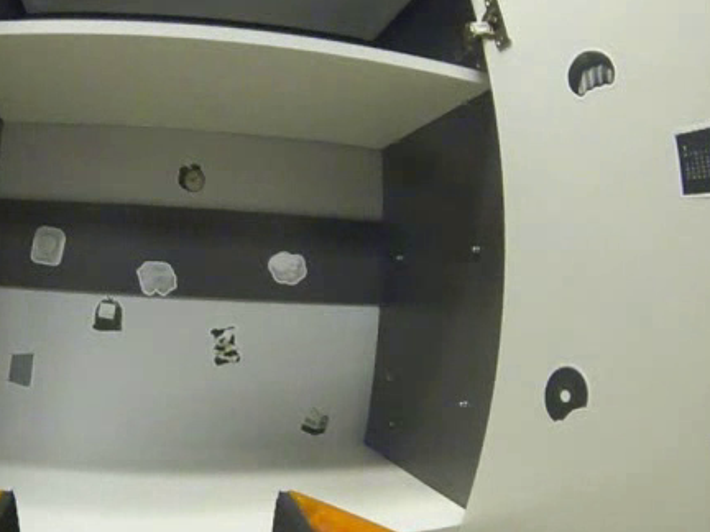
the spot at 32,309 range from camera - 19.4 inches
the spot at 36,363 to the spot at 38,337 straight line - 1.4 inches
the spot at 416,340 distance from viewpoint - 21.9 inches
